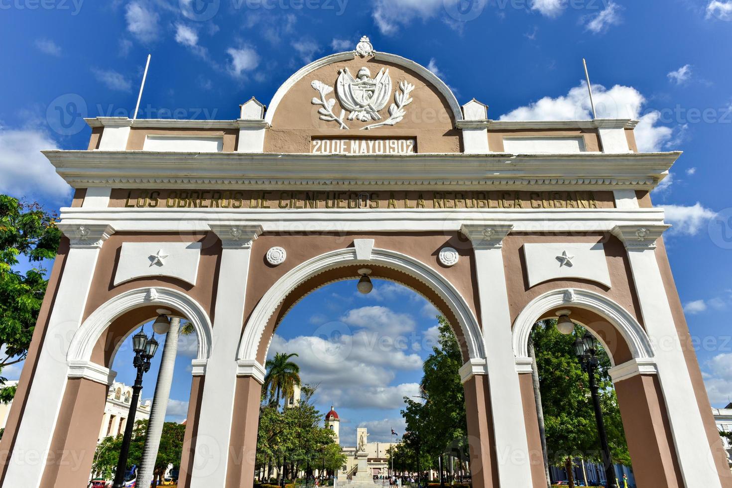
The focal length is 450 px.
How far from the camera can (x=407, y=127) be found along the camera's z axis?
1064 cm

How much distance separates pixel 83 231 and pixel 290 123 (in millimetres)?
5015

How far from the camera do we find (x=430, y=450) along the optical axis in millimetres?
23047

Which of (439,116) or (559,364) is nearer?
(439,116)

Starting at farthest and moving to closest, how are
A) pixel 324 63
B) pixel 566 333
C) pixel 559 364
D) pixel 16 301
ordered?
pixel 559 364, pixel 16 301, pixel 324 63, pixel 566 333

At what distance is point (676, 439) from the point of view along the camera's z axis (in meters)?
7.75

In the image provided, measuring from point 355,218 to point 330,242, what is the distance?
2.40 ft

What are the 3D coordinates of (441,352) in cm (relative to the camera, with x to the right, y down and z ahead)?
(390, 560, 2347)

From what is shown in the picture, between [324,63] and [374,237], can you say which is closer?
[374,237]

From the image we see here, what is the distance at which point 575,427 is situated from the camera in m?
19.6

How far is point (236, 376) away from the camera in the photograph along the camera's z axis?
8.33m

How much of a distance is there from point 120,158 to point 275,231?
3.73 meters

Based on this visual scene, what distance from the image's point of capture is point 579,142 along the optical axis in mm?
10414

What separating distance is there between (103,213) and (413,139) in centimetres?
700

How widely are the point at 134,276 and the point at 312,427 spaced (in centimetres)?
2795

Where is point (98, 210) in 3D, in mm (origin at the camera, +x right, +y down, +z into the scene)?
(-5716, -709, 9703)

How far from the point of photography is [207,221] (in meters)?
9.65

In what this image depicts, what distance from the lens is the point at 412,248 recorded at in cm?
952

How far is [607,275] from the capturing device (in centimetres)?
912

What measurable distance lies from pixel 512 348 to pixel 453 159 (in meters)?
4.02

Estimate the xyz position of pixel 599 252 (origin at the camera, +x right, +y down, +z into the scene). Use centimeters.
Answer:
(481, 18, 936)

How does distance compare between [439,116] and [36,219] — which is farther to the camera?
[36,219]

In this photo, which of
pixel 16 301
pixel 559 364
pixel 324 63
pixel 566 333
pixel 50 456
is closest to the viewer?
pixel 50 456
